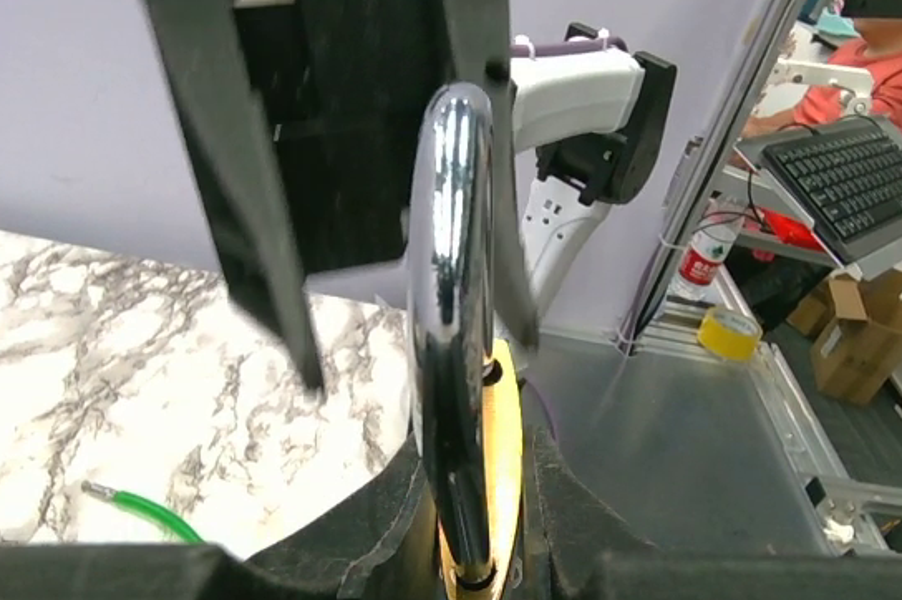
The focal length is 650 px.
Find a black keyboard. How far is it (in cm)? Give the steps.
Position in the image: (846, 171)
Endpoints: (815, 130), (896, 238)
Size in pixels = sqrt((896 - 815)**2 + (238 - 130)**2) = 135 px
True size ~ 15.4 cm
Distance = focal length * true size / size in pixels = 650 * 15.4 / 135 = 74.1 cm
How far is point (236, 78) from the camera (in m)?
0.169
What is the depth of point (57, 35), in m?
0.706
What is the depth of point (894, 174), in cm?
78.1
